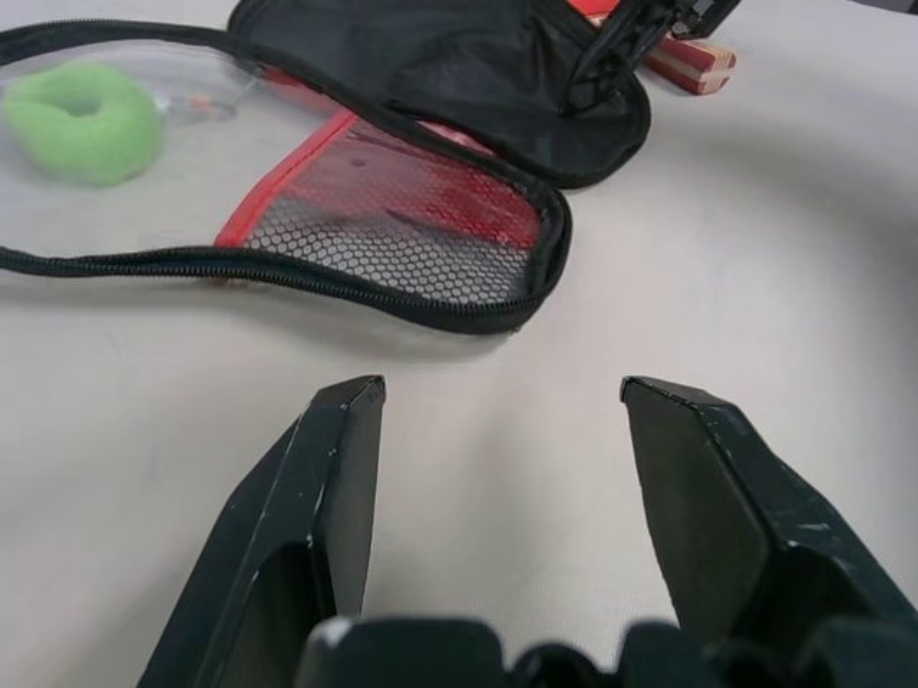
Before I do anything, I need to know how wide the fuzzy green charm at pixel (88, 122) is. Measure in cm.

5.3 cm

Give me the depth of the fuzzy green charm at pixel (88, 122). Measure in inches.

8.9 in

